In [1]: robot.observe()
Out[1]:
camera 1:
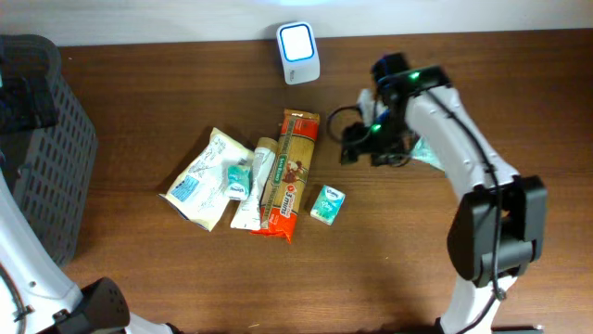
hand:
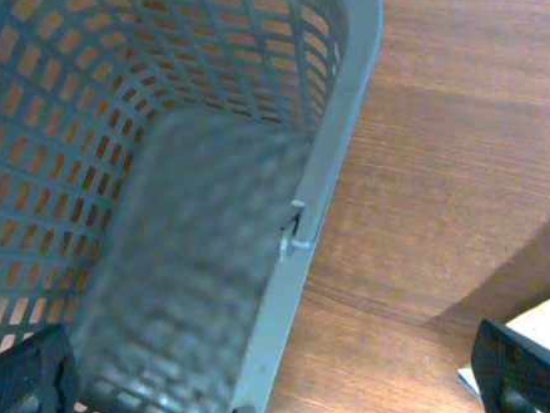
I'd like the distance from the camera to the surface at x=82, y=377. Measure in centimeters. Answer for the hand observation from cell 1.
47.1 centimetres
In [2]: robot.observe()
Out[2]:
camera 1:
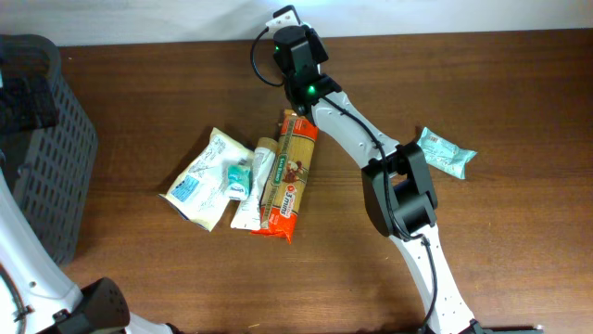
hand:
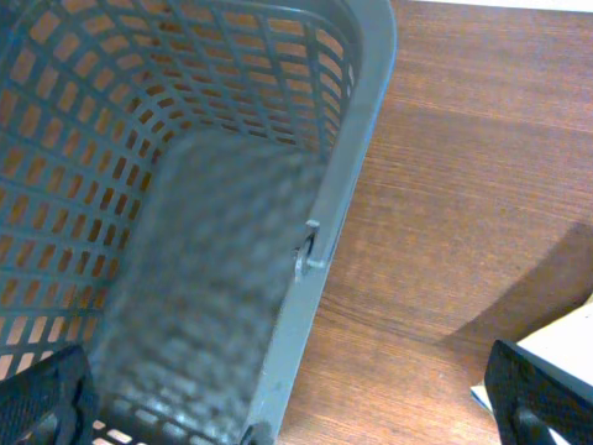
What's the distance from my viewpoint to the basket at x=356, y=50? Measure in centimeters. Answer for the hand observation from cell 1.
21.0 centimetres
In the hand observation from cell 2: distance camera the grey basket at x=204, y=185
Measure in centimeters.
49.4 centimetres
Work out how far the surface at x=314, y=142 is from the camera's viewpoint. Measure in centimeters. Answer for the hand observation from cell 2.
45.0 centimetres
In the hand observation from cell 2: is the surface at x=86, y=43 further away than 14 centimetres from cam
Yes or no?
Yes
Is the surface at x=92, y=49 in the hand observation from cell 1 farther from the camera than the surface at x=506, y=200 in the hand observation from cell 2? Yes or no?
No
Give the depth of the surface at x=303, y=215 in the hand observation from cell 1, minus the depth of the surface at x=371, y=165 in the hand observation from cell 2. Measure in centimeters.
-29.8 centimetres
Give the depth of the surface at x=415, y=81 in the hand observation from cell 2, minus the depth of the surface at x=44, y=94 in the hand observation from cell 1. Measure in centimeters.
14.0 centimetres
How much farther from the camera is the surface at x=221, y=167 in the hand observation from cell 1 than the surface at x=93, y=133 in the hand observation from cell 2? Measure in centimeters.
9.5 centimetres
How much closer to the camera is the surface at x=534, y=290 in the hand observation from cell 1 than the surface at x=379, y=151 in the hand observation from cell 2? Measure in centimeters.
7.3 centimetres
